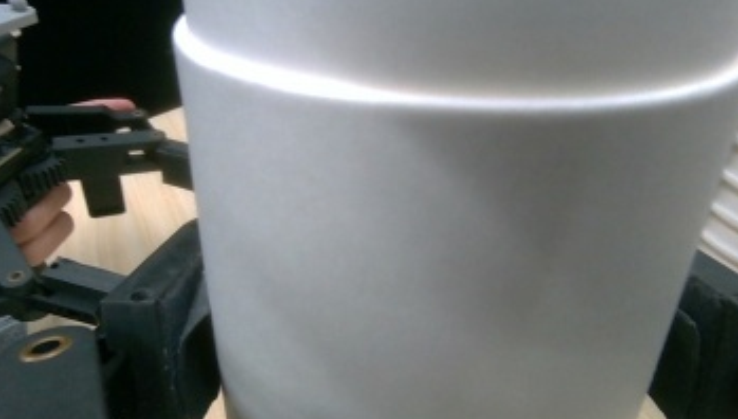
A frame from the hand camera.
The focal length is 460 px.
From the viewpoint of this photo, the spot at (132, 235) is 32 centimeters away.
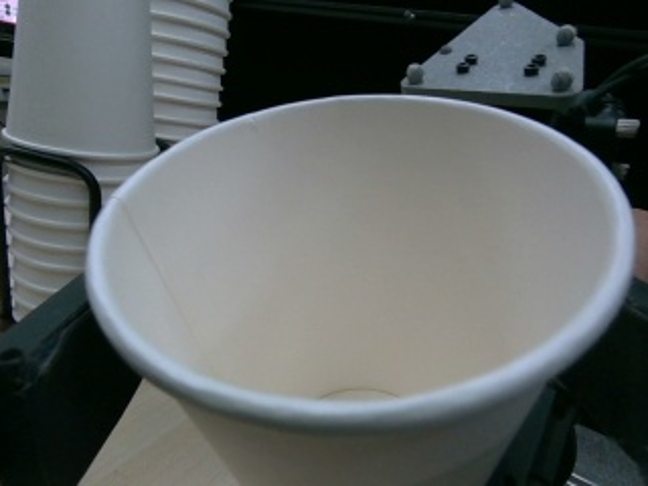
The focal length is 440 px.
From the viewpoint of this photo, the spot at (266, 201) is 10 centimeters away.
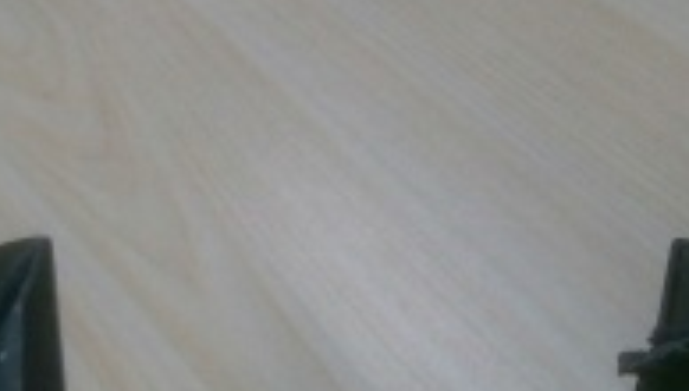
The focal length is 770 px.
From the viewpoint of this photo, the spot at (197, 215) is 18 centimeters away.
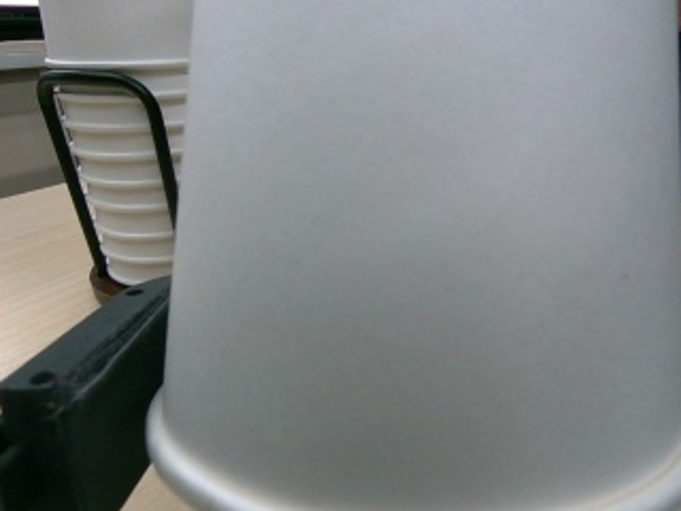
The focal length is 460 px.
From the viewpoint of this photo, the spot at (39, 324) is 27 centimeters away.
